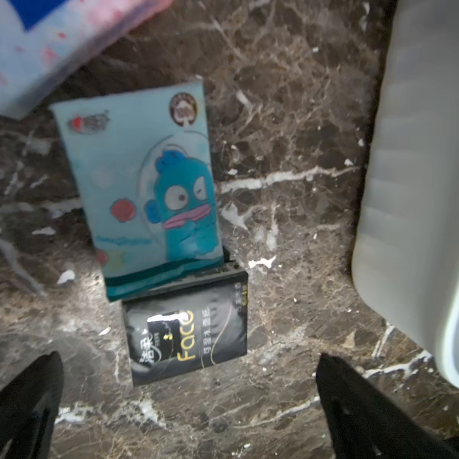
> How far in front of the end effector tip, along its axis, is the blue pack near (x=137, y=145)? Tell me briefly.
Still 0.029 metres.
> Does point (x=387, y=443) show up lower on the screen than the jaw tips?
Yes.
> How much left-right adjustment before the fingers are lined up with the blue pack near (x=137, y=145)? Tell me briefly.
It comes to 0.020 metres left.
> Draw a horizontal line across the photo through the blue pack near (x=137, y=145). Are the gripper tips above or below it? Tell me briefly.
The gripper tips appear below the blue pack near (x=137, y=145) in the photo.
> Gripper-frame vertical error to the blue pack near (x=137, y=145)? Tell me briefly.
Around 0.070 metres up, I think.
